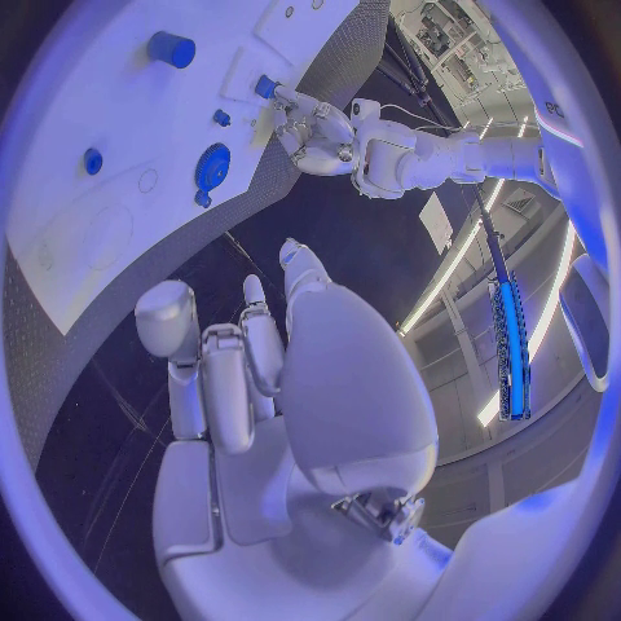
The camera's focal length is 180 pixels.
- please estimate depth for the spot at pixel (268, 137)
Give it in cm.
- 27.5 cm
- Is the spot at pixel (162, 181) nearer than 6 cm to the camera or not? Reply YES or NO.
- NO
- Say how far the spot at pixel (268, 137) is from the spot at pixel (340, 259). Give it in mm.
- 822 mm
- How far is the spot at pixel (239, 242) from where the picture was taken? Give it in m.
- 0.991 m
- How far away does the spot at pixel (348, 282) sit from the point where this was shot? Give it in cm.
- 108.2 cm
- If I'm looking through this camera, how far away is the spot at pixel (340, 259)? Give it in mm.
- 1043 mm
